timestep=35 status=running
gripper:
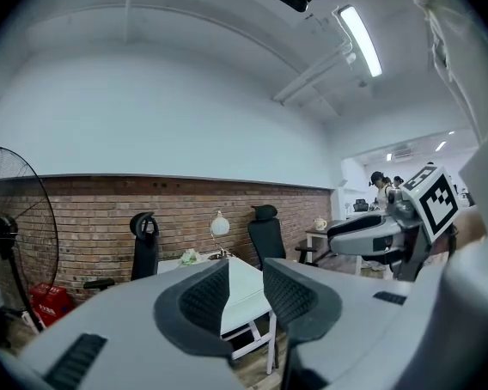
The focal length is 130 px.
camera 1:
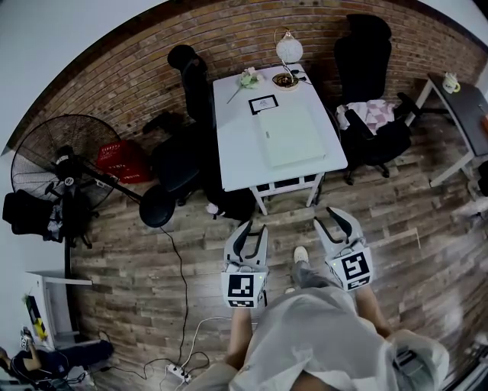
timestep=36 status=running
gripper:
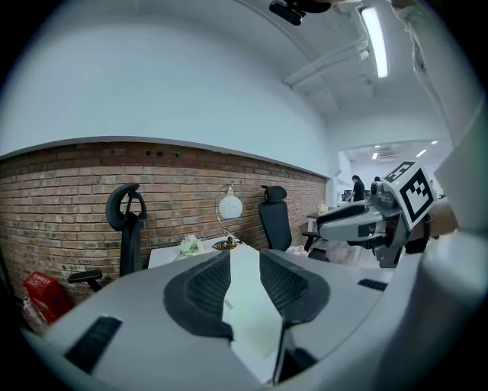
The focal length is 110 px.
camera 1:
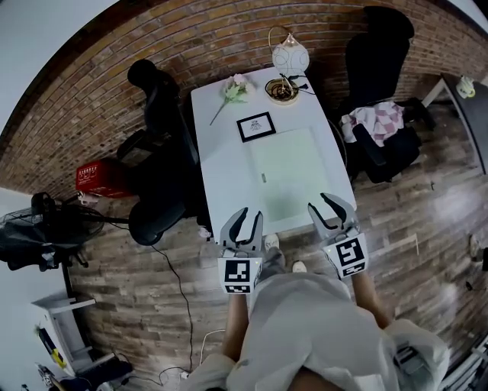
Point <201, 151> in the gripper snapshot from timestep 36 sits 79 centimeters from the camera.
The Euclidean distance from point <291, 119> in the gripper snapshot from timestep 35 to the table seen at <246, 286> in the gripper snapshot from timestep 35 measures 221 centimeters.
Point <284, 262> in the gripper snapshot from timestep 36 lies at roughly 8 centimeters from the camera.
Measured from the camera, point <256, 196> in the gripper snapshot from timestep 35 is 147 centimeters away.
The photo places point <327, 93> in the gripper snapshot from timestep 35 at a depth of 171 centimeters.
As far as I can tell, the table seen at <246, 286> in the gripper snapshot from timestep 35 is 57 centimeters from the camera.
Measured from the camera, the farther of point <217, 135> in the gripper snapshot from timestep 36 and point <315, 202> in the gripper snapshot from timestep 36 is point <315, 202> in the gripper snapshot from timestep 36.
